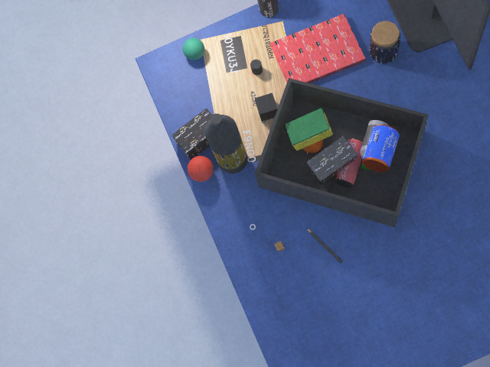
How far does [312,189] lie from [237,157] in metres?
0.231

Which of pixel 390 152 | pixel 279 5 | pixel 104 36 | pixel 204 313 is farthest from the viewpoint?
pixel 104 36

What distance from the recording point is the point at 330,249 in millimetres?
2217

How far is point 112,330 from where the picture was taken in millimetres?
2847

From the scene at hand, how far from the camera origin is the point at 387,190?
225.4 cm

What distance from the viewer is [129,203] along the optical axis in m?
2.986

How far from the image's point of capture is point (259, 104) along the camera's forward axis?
2.326 metres

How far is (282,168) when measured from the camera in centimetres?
231.2

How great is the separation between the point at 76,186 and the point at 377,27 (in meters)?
1.338

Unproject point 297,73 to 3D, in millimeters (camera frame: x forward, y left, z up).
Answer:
(2379, -155, 327)

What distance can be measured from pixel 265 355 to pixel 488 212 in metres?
0.721

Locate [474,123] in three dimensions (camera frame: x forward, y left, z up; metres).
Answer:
(2.286, -0.652, 0.171)

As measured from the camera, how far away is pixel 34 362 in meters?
2.847

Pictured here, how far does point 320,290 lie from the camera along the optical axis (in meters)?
2.195

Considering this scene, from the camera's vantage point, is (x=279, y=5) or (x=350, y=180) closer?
(x=350, y=180)

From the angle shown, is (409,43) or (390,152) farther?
(409,43)

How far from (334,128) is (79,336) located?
1.222 m

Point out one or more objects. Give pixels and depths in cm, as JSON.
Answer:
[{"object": "block", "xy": [266, 106], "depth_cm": 232.1}, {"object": "cylinder", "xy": [256, 67], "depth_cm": 237.6}]
